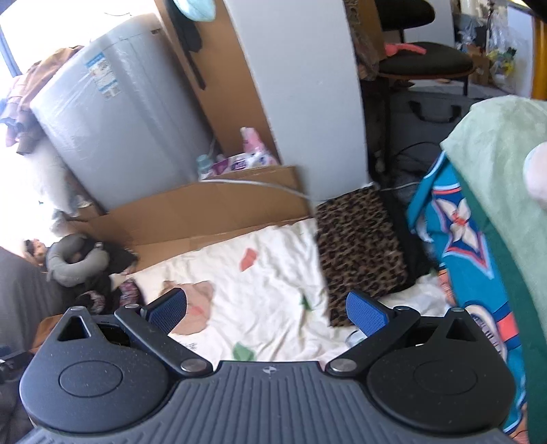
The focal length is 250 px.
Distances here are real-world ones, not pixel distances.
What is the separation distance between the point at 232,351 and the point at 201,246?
42.8 centimetres

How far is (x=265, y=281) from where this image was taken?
2.342 feet

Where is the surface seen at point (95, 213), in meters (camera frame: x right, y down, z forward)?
(-0.710, -0.072, 0.856)

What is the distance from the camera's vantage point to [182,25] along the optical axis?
23.12 inches

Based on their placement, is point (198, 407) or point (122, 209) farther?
point (122, 209)

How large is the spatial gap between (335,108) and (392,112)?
30.9cm

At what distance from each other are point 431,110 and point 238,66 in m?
0.67

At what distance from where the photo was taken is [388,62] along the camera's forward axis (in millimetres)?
549

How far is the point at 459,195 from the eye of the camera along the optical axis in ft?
1.23

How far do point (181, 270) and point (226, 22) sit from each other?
2.822ft

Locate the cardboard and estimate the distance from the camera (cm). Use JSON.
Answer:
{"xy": [219, 212], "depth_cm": 83.0}

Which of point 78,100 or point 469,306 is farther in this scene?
point 78,100

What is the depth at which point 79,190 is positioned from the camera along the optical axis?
0.80 metres

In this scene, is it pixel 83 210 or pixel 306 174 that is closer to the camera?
pixel 306 174

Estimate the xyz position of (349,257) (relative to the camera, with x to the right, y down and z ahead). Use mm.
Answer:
(194, 65, 598)

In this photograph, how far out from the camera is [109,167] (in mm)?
744

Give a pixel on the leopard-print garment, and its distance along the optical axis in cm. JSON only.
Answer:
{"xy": [359, 246], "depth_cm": 60.7}

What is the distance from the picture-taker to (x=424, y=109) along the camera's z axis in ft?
2.16

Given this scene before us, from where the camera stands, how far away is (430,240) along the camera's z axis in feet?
1.96
